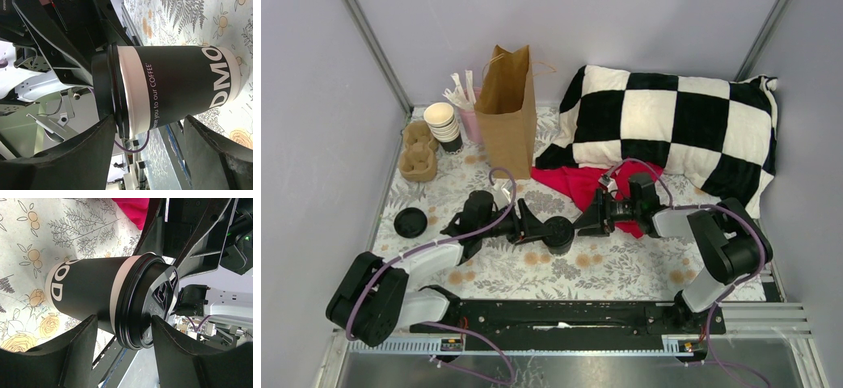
The gripper needs to line up with the cup at column 177, row 87; what side-to-side move does that take?
=> Right by 2 centimetres
